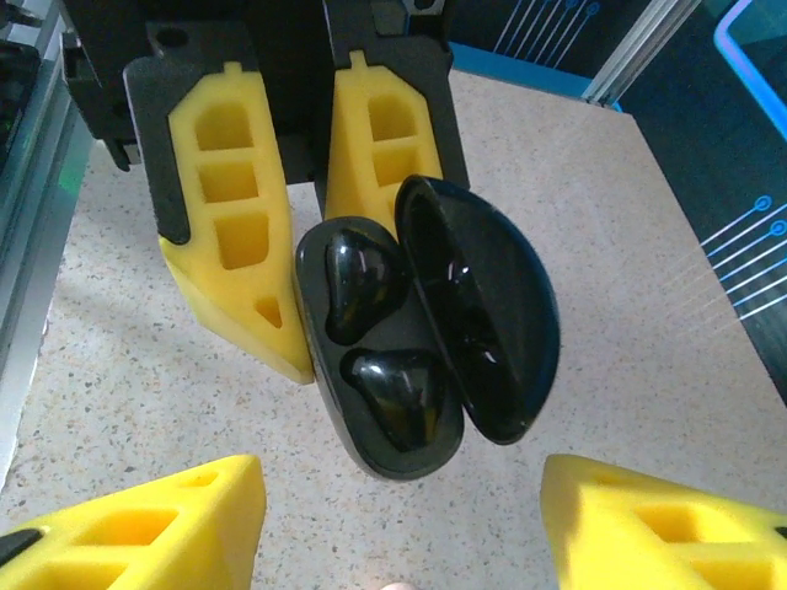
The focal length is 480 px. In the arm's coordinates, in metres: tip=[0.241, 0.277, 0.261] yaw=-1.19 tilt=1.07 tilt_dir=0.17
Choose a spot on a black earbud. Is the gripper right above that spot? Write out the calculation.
Black earbud: pixel (402, 384)
Spot straight below the gripper: (402, 478)
Error right in the image ≈ -0.008 m
Error up in the image ≈ 0.010 m
Image right, in the arm's axes = (cos(yaw), sin(yaw)) = (cos(-1.19), sin(-1.19)) = (0.372, -0.928)
Image up, in the arm's axes = (-sin(yaw), cos(yaw)) = (0.928, 0.372)
Move = error right × image right + error up × image up = -0.008 × (0.372, -0.928) + 0.010 × (0.928, 0.372) = (0.006, 0.011) m
Target = tip + move = (0.241, 0.277) + (0.006, 0.011) = (0.247, 0.288) m
Distance to move = √(0.006² + 0.011²) = 0.013 m
Lined up (within 0.02 m)? 0.013 < 0.02, so yes
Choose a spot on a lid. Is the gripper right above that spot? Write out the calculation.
Lid: pixel (482, 282)
Spot straight below the gripper: (402, 478)
Error right in the image ≈ -0.001 m
Error up in the image ≈ 0.022 m
Image right, in the arm's axes = (cos(yaw), sin(yaw)) = (cos(-1.19), sin(-1.19)) = (0.372, -0.928)
Image up, in the arm's axes = (-sin(yaw), cos(yaw)) = (0.928, 0.372)
Move = error right × image right + error up × image up = -0.001 × (0.372, -0.928) + 0.022 × (0.928, 0.372) = (0.020, 0.009) m
Target = tip + move = (0.241, 0.277) + (0.020, 0.009) = (0.261, 0.286) m
Distance to move = √(0.020² + 0.009²) = 0.022 m
Lined up (within 0.02 m)? 0.022 ≥ 0.02, so no
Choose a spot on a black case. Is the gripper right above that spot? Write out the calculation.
Black case: pixel (474, 318)
Spot straight below the gripper: (402, 478)
Error right in the image ≈ 0.001 m
Error up in the image ≈ 0.018 m
Image right, in the arm's axes = (cos(yaw), sin(yaw)) = (cos(-1.19), sin(-1.19)) = (0.372, -0.928)
Image up, in the arm's axes = (-sin(yaw), cos(yaw)) = (0.928, 0.372)
Move = error right × image right + error up × image up = 0.001 × (0.372, -0.928) + 0.018 × (0.928, 0.372) = (0.017, 0.006) m
Target = tip + move = (0.241, 0.277) + (0.017, 0.006) = (0.258, 0.283) m
Distance to move = √(0.017² + 0.006²) = 0.018 m
Lined up (within 0.02 m)? 0.018 < 0.02, so yes
